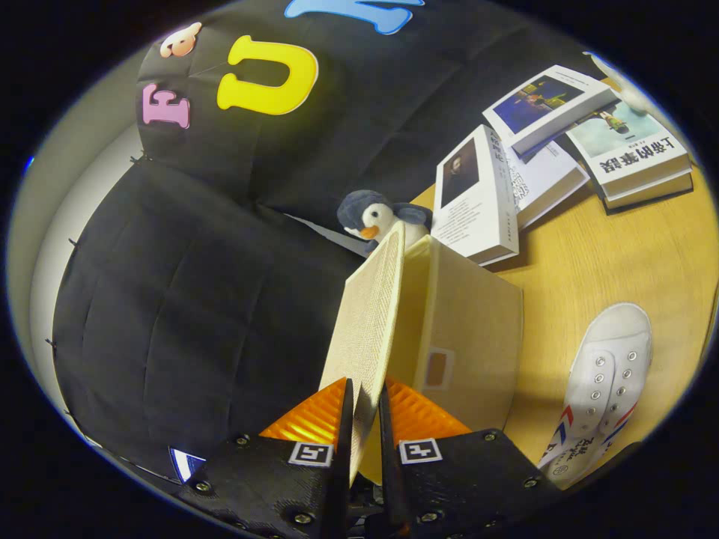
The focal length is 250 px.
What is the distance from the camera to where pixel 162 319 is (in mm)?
711

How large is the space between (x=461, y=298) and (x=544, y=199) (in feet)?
0.637

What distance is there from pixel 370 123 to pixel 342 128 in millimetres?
88

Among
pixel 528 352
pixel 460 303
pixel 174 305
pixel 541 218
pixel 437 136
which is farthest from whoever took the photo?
pixel 174 305

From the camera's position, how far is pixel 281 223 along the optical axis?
43.19 inches

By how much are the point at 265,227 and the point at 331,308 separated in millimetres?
517

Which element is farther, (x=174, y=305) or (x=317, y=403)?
(x=174, y=305)

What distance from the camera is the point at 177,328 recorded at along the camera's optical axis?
2.407 feet

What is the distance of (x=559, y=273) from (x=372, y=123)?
0.614m

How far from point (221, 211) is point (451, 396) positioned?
115.8cm

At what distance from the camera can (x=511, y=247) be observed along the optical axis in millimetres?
252

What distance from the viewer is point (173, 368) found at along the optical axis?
0.659 meters

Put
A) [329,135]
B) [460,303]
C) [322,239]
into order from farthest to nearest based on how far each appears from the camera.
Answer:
[322,239]
[329,135]
[460,303]

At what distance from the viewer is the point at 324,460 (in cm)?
5.5

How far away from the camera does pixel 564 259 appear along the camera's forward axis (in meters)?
0.225

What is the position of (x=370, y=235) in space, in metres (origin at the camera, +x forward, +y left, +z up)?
(0.459, -0.020, 0.074)

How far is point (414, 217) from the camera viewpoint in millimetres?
440

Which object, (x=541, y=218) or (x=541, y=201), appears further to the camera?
(x=541, y=218)

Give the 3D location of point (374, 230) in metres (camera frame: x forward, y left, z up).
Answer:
(0.449, -0.028, 0.082)

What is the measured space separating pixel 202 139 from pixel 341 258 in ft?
2.971

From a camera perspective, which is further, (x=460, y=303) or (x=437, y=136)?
(x=437, y=136)

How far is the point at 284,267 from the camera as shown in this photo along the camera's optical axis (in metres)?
1.035

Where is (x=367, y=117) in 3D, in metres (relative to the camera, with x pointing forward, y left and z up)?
(0.551, -0.018, 0.476)
